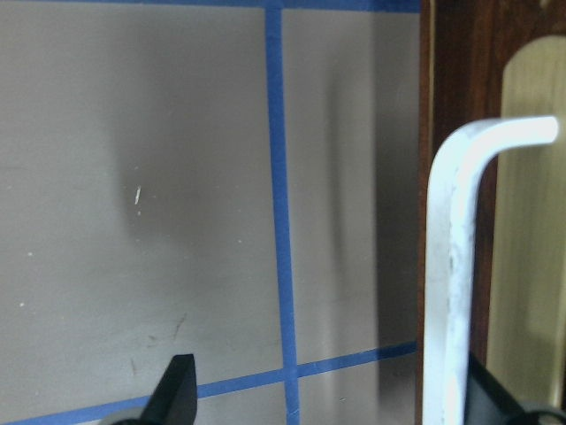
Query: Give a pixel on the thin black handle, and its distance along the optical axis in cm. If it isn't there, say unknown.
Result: unknown
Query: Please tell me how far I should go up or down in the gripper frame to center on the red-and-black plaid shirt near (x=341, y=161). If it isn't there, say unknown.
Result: unknown
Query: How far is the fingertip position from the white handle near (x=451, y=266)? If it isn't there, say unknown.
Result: ~7 centimetres
